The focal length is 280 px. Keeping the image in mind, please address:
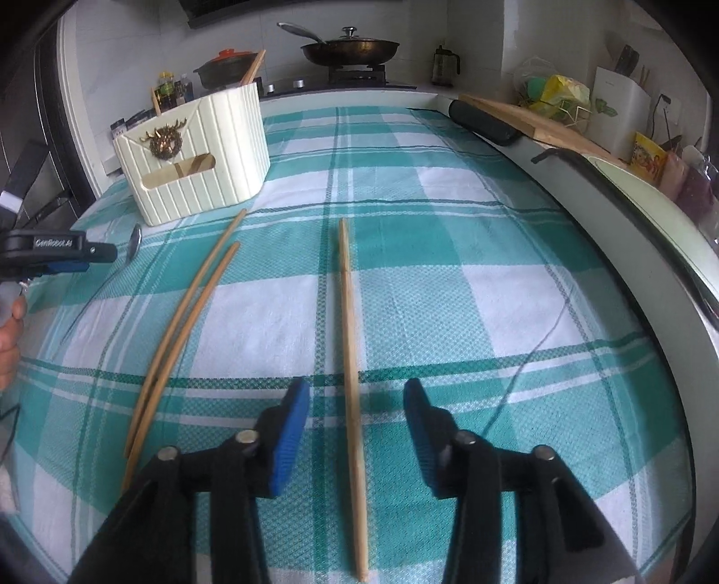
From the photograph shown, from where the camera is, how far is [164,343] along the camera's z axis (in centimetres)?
14.9

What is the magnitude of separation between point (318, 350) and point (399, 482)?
0.082m

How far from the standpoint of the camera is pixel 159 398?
0.128 metres

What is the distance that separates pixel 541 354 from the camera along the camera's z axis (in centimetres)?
13.8

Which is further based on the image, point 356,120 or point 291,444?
point 356,120

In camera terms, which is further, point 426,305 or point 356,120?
point 356,120

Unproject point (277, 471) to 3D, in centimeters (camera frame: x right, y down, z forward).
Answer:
(-2.2, 4.7, 6.8)

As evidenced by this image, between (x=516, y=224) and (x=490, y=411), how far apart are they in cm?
18.9

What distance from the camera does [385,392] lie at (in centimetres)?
13.3

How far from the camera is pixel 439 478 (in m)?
0.067

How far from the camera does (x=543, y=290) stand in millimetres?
169

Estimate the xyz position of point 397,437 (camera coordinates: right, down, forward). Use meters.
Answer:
(0.020, 0.059, 0.118)

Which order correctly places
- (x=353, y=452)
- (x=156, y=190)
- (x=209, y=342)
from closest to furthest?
(x=353, y=452)
(x=209, y=342)
(x=156, y=190)

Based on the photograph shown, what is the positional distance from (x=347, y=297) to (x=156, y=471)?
0.459ft

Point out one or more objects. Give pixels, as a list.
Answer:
- wooden board [517, 112]
- thin thread [536, 347]
- pan [351, 50]

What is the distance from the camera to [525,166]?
0.919 ft

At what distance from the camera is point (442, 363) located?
0.463 feet

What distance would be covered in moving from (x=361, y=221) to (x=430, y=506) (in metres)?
0.209
